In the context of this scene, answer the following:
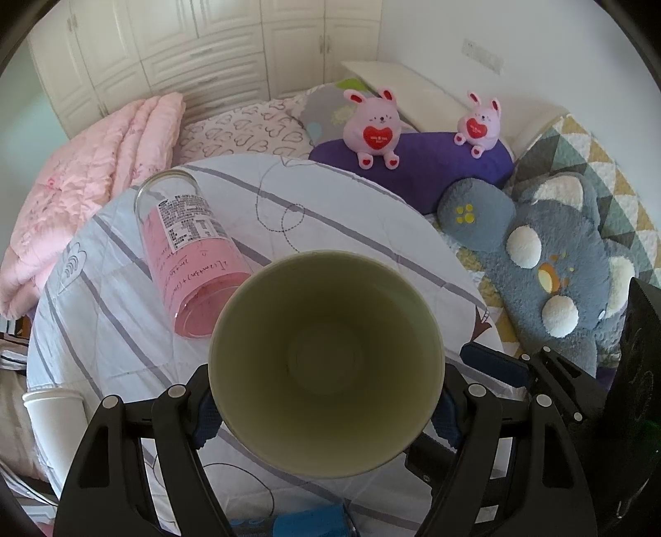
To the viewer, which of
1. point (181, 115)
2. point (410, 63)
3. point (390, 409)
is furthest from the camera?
point (410, 63)

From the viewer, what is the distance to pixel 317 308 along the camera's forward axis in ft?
0.38

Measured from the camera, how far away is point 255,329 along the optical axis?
9.7 centimetres

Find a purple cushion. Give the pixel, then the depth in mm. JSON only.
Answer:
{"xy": [434, 165], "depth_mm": 506}

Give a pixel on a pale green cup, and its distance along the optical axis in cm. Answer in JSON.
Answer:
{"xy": [326, 364], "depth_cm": 12.7}

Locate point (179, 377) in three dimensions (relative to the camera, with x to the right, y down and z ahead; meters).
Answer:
(-0.111, 0.081, 0.159)

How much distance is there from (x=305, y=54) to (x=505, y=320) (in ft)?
5.95

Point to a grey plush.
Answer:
(550, 269)

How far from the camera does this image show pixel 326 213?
226 mm

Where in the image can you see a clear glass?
[186, 248]

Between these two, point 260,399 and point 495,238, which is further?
point 495,238

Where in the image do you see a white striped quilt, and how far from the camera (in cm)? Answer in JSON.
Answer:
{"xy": [351, 215], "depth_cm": 22.6}

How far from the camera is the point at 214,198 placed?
237 millimetres

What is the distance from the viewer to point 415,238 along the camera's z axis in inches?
8.55

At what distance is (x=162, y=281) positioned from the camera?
13.7cm

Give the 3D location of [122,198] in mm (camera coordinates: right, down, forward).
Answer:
(-263, -96, 245)

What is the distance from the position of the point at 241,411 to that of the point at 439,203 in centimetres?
64.3

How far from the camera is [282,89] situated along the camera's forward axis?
1.42m

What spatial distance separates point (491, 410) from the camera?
59 mm

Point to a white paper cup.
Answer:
(54, 417)

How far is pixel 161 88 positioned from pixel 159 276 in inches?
70.61

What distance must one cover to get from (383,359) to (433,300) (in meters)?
0.10

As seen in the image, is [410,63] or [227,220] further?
[410,63]
